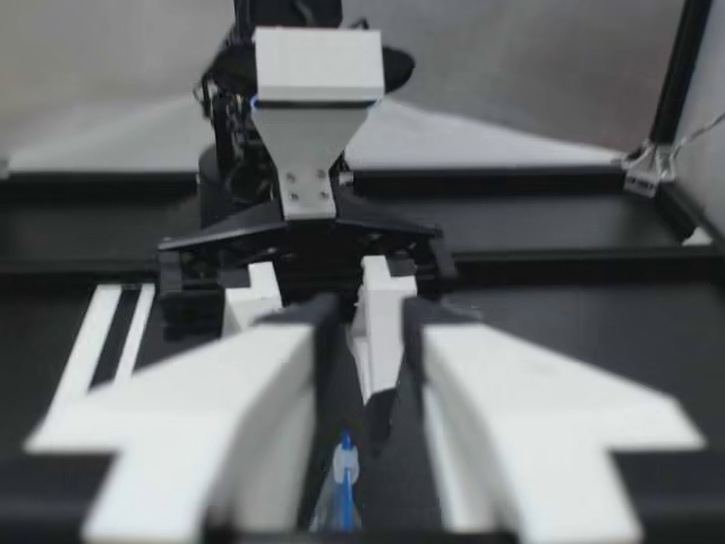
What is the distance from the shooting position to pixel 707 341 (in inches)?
22.60

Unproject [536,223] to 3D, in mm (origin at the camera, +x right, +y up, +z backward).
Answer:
(176, 58, -718)

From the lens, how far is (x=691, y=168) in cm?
77.7

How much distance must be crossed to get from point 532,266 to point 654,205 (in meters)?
0.200

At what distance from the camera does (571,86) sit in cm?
84.5

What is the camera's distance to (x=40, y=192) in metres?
0.729

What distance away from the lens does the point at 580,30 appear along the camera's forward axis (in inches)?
31.69

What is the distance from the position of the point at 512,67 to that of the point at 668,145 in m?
0.198

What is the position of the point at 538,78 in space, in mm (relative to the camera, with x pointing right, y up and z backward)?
(211, 240, -848)

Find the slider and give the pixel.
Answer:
(347,464)

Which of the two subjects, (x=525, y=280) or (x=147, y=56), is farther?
(x=147, y=56)

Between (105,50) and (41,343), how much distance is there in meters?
0.393

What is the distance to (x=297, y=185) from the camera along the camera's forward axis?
0.936ft

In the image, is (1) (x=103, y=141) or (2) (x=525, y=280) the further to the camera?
(1) (x=103, y=141)

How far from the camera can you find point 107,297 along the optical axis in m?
0.590

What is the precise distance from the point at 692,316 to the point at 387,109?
468 millimetres

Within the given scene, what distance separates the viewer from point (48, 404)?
1.624ft
